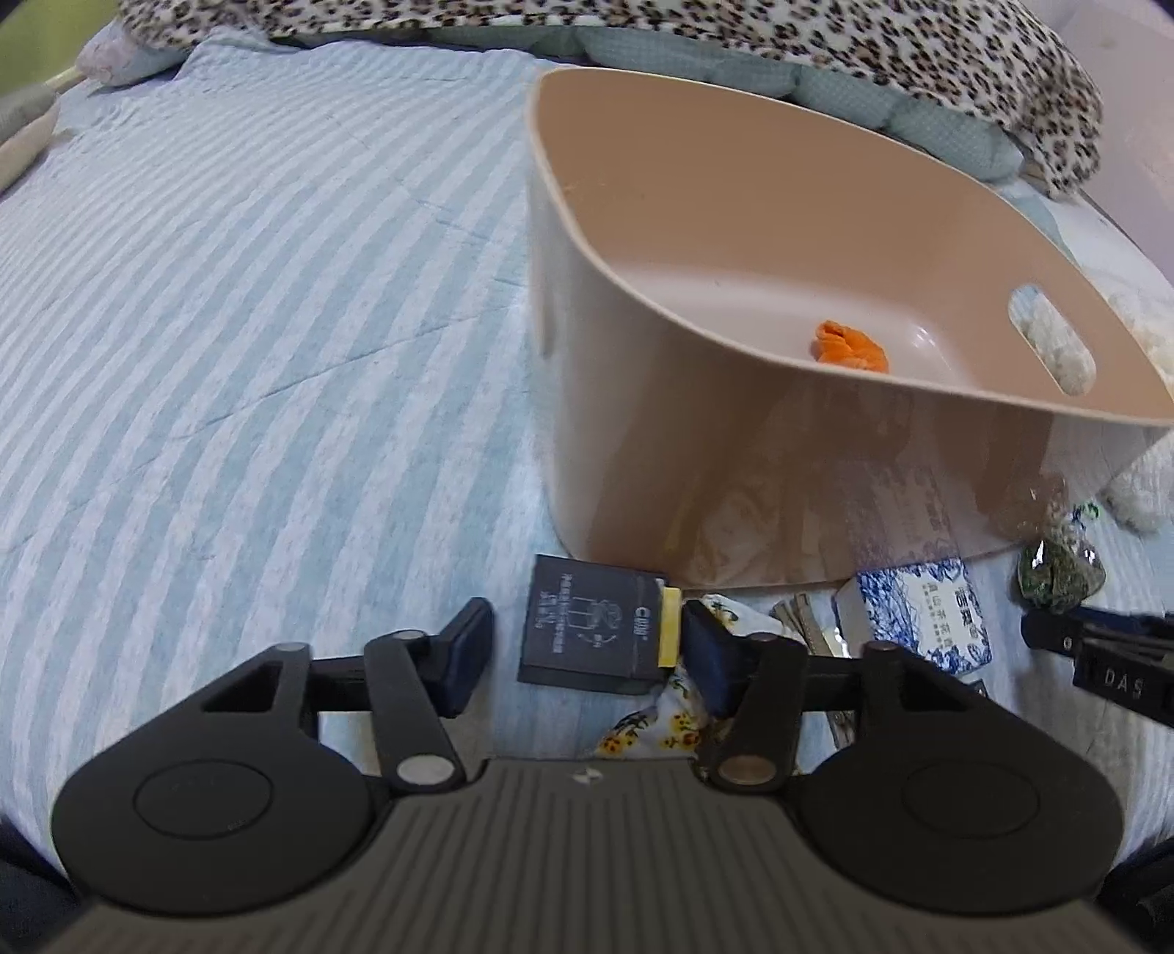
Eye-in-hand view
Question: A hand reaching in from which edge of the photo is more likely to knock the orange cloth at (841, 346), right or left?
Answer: right

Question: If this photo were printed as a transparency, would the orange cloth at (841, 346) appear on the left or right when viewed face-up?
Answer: right

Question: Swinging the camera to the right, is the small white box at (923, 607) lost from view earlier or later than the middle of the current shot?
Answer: later

